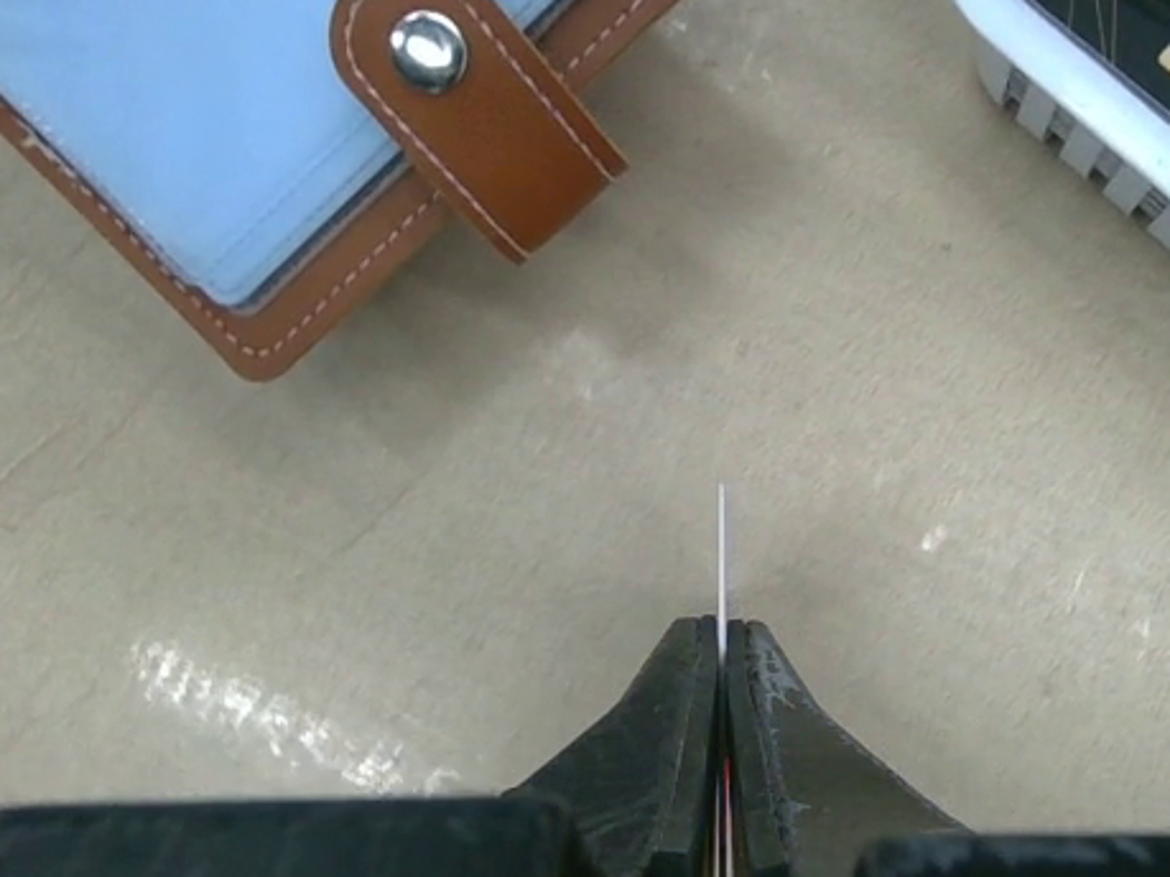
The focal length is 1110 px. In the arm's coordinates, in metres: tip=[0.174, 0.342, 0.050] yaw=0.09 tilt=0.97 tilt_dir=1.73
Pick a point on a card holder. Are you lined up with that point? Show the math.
Card holder: at (513, 159)
Spot straight below the gripper: (748, 653)
Error right in the image: about -0.026 m
Error up in the image: about 0.063 m
Image right, in the arm's axes = (cos(yaw), sin(yaw)) = (cos(0.09), sin(0.09)) = (0.996, 0.090)
Image up, in the arm's axes = (-sin(yaw), cos(yaw)) = (-0.090, 0.996)
Move = error right * image right + error up * image up = -0.026 * (0.996, 0.090) + 0.063 * (-0.090, 0.996) = (-0.032, 0.060) m
Target = tip + move = (0.174, 0.342) + (-0.032, 0.060) = (0.142, 0.402) m
Length of the move = sqrt((-0.032)^2 + 0.060^2) = 0.068 m
Lined up (within 0.02 m)? 0.068 >= 0.02, so no
